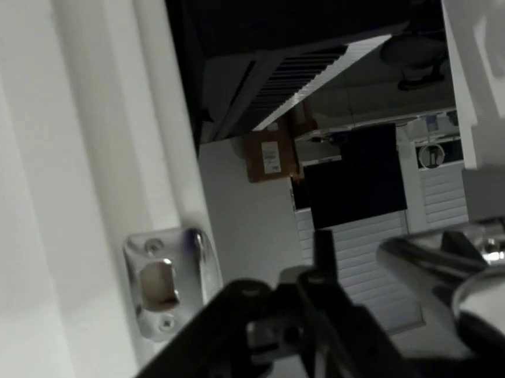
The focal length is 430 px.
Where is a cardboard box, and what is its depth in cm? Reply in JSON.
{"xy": [272, 151], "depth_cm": 300.7}
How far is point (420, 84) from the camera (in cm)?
300.7
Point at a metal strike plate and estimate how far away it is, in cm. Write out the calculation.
Location: (189, 262)
Endpoints: (130, 291), (203, 280)
Size in pixels = √((203 − 130)² + (291 − 280)²) = 74 px
Real size ≈ 3.5 cm
Depth = focal length × real size ÷ size in pixels = 430 × 3.5 ÷ 74 = 20.3 cm
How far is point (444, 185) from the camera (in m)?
3.733
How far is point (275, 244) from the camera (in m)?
3.365
